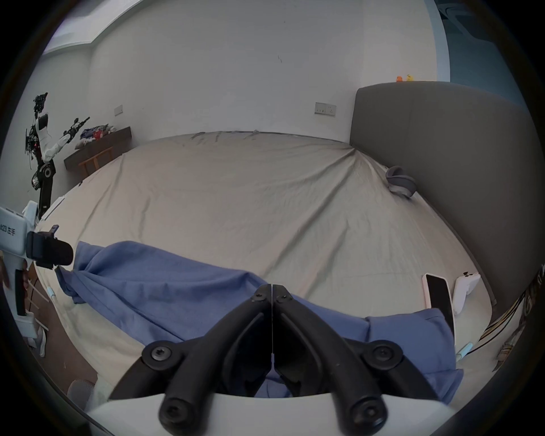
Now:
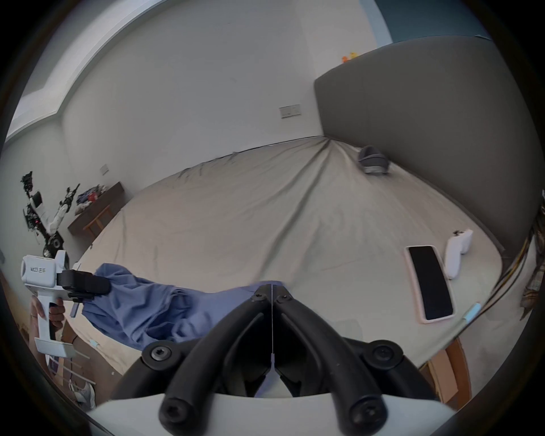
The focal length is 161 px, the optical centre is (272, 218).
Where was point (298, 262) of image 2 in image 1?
[322, 260]
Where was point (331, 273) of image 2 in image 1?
[357, 281]
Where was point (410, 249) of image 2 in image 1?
[427, 277]
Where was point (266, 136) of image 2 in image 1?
[293, 125]
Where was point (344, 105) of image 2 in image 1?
[383, 121]
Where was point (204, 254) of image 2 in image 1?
[206, 221]
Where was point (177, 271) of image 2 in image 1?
[168, 232]
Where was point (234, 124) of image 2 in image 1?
[265, 103]
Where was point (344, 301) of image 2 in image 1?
[368, 314]
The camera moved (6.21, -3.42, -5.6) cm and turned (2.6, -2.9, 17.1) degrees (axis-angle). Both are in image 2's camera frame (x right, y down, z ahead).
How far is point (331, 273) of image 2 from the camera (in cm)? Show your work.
Match in image 1: (357, 281)
Lens distortion: too large to triangulate
Depth: about 25.8 cm
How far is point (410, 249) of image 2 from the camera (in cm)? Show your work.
Match in image 1: (427, 277)
Lens distortion: too large to triangulate
Depth: about 23.4 cm
